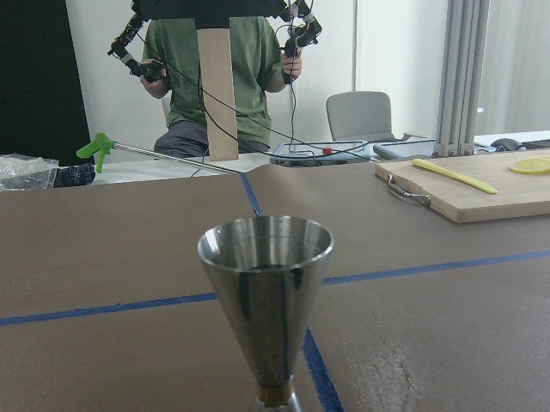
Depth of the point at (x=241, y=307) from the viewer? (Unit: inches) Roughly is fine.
5
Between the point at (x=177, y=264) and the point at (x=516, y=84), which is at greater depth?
point at (x=516, y=84)
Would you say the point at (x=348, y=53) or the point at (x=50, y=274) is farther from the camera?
point at (x=348, y=53)
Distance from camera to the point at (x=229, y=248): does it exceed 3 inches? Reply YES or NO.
YES.
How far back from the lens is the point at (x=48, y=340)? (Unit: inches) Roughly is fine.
11
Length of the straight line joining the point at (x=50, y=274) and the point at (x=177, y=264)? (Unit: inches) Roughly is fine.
5
